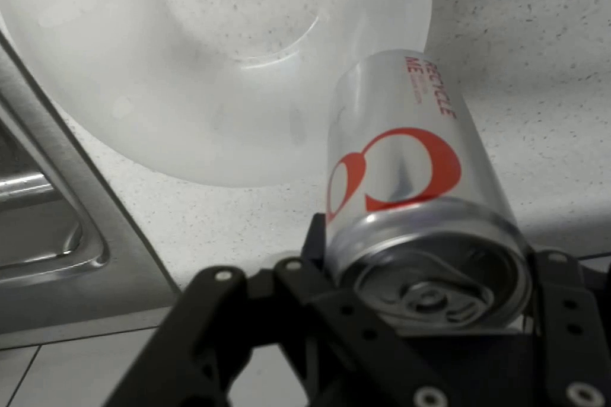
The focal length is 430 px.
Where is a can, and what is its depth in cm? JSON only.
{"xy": [427, 250], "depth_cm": 11.9}
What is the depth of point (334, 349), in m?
0.089
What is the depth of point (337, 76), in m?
0.303
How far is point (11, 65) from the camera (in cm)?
30.5
